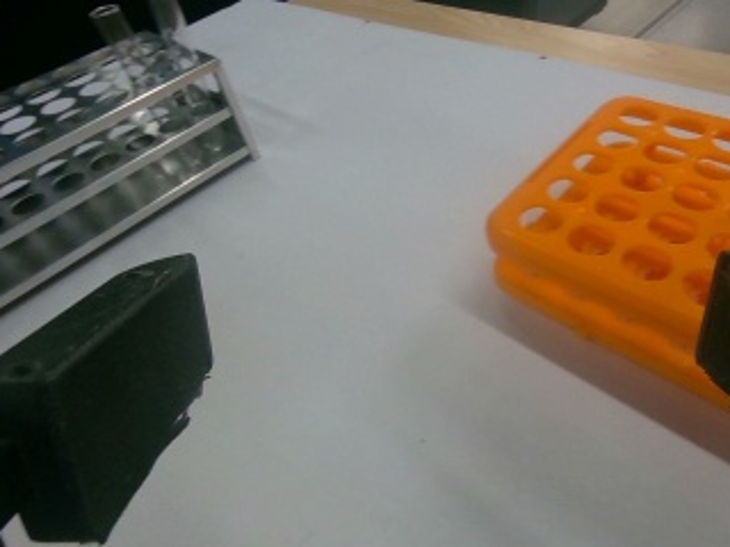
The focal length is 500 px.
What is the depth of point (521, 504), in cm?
17.7
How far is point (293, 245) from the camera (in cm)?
28.9
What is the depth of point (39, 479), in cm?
5.7
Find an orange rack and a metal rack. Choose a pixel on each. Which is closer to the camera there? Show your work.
Orange rack: at (614, 229), depth ≈ 19.5 cm
Metal rack: at (90, 188), depth ≈ 28.3 cm
Comparison: 19.5 < 28.3
Closer to the camera: orange rack
